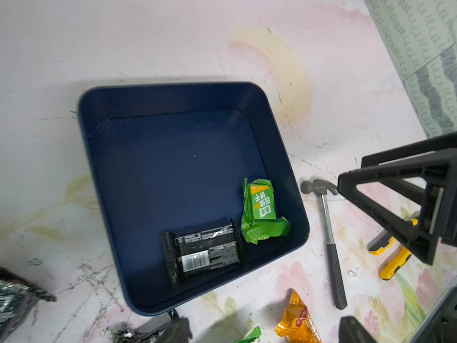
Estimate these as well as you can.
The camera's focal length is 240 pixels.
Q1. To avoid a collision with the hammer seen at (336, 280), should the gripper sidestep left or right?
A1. left

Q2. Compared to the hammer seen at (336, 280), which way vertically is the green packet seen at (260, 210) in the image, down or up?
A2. up

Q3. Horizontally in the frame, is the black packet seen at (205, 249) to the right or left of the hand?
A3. left

